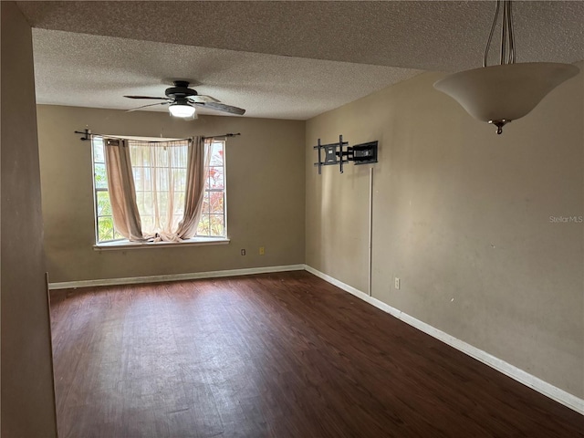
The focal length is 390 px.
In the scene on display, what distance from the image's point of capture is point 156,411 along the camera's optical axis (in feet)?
7.88

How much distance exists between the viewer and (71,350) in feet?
10.7

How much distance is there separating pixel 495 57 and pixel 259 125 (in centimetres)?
389

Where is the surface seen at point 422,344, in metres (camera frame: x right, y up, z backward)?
(1.15, -1.10, -3.40)

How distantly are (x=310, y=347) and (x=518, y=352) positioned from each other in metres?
1.58

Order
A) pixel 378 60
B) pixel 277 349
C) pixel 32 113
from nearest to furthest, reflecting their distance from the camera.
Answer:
pixel 32 113 < pixel 378 60 < pixel 277 349

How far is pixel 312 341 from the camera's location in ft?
11.3

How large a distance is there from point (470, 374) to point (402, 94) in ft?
8.61

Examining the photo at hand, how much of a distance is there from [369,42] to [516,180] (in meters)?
1.51

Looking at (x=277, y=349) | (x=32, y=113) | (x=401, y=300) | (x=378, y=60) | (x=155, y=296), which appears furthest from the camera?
(x=155, y=296)

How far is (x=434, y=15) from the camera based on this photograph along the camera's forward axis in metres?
1.83

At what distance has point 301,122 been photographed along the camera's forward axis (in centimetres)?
613

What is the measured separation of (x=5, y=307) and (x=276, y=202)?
4.81 metres

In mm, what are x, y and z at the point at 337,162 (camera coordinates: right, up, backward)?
(573, 711, -4910)

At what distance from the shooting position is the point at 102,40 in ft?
8.88

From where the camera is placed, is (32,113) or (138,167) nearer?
(32,113)

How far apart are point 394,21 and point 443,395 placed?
2.31 m

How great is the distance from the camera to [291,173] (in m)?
6.14

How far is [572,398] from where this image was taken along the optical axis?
246 centimetres

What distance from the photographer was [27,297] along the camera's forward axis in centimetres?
170

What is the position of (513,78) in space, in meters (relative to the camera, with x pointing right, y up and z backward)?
(0.73, 0.46, -1.27)

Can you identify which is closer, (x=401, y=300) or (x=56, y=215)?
(x=401, y=300)

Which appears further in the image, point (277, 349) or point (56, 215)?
point (56, 215)
